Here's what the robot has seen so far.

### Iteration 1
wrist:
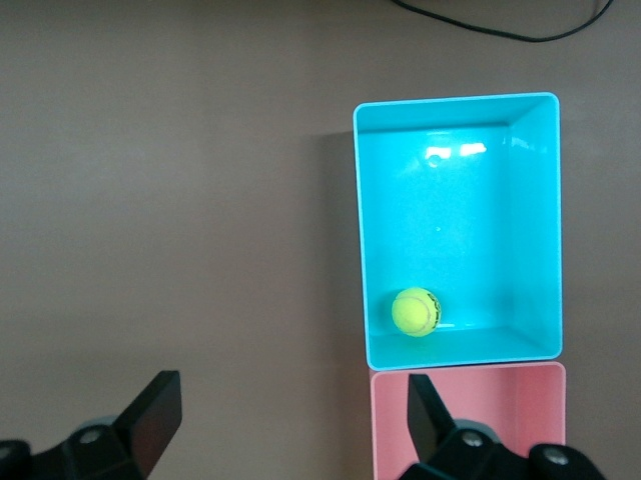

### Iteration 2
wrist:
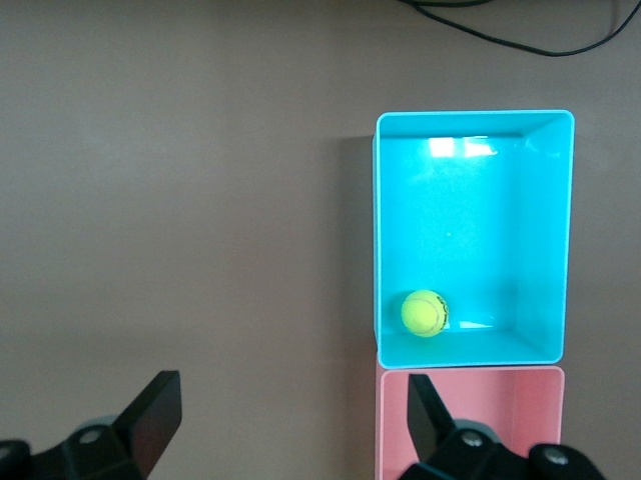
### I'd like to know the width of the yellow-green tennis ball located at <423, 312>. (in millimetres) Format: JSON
{"value_mm": 65}

